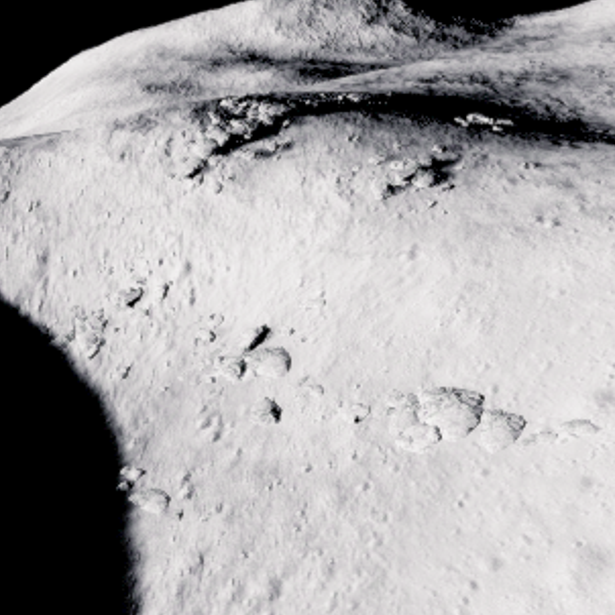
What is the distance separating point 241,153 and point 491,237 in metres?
17.8

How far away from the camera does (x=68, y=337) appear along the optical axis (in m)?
34.1

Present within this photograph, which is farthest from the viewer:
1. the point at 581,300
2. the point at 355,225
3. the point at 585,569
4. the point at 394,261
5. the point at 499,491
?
the point at 355,225

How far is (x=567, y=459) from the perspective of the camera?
17824mm

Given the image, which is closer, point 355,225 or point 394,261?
point 394,261

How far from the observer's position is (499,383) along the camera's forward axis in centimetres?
2188

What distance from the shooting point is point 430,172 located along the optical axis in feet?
121

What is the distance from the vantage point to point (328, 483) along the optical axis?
2082 centimetres

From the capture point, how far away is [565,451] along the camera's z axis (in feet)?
59.5

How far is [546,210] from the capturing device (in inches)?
1208

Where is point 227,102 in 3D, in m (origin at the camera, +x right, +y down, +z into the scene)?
(-6.02, -14.81, 46.99)

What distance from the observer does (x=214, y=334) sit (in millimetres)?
31350

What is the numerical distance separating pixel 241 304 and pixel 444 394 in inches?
525

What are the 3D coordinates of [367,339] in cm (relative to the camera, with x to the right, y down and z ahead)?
(222, 128, 2741)

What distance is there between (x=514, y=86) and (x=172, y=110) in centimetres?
3719

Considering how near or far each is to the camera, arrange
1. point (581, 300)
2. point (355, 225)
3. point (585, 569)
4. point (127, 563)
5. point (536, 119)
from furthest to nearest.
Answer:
point (536, 119), point (355, 225), point (581, 300), point (127, 563), point (585, 569)

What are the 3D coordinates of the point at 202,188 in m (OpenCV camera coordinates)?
(-6.67, -7.43, 40.10)

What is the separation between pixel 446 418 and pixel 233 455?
25.4 feet

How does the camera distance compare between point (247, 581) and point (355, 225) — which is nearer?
point (247, 581)

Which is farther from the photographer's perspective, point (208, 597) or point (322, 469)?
point (322, 469)

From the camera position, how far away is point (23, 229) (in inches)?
1589

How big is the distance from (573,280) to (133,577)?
713 inches

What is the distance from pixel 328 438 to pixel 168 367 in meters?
10.7
